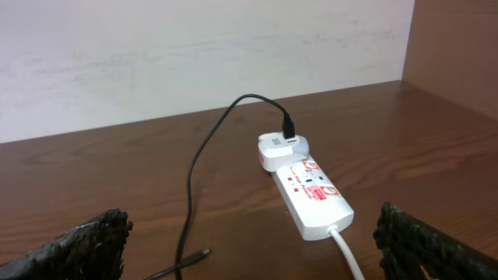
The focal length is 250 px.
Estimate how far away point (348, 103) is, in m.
0.579
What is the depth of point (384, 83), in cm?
67.4
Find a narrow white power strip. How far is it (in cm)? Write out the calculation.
Position in the image: (322, 213)
Opposite edges: (292, 218), (339, 192)
Size in the image = √((339 - 292)² + (218 - 192)²) = 54 px
Physical size ≈ 6.5 cm
Distance from the camera = focal length × physical size / size in the image = 250 × 6.5 / 54 = 30.1 cm
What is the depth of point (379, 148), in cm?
42.1
